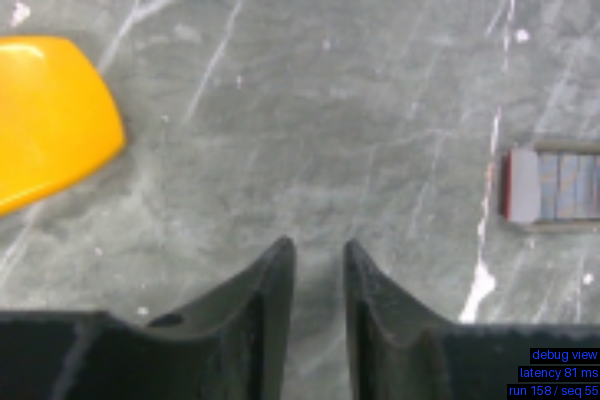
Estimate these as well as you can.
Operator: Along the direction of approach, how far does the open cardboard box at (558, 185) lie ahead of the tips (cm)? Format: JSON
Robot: {"value_cm": 5.9}
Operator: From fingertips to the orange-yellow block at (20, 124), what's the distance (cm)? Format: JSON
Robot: {"value_cm": 9.6}
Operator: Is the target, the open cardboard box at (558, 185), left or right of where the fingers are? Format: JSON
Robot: {"value": "right"}
